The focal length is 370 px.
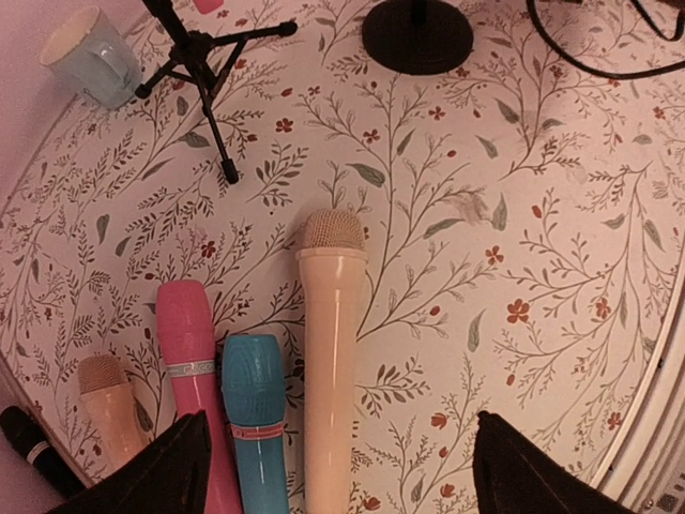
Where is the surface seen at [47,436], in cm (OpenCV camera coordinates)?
(-32.2, 20.3, 27.8)

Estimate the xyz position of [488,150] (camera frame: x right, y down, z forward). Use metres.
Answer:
(0.125, -0.085, 0.281)

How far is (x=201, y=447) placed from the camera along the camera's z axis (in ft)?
0.288

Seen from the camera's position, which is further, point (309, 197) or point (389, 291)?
point (309, 197)

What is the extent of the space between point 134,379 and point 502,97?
41.6cm

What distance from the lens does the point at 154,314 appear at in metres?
0.285

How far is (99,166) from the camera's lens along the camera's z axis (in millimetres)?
338

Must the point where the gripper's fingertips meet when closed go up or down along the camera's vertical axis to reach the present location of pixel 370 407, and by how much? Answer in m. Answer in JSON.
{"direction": "down", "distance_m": 0.059}

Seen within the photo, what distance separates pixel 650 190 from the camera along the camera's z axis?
0.251 metres

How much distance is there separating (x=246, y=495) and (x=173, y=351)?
0.114 metres

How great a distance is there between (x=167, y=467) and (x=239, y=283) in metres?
0.219

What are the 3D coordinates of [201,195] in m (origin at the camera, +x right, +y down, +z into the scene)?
(-0.122, -0.050, 0.307)

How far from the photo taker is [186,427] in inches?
3.21

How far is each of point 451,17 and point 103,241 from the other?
1.365 ft

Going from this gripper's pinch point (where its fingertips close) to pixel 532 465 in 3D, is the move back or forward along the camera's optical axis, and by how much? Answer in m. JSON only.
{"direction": "back", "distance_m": 0.032}

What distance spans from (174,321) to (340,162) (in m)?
0.180

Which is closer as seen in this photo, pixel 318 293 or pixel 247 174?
pixel 318 293

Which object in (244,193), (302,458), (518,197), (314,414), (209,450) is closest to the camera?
(209,450)

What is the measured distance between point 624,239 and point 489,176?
134mm

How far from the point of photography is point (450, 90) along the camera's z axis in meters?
0.300

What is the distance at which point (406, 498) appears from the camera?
0.224m

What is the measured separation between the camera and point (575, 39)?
11.84 inches

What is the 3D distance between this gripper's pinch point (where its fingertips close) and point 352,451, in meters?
0.172

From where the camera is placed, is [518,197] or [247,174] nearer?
[518,197]

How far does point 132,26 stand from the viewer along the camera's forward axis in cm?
40.6

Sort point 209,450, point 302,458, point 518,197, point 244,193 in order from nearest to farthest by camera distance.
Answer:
point 209,450 → point 302,458 → point 518,197 → point 244,193

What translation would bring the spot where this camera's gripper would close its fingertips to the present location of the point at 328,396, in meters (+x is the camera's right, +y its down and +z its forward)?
(-0.007, 0.041, 0.128)
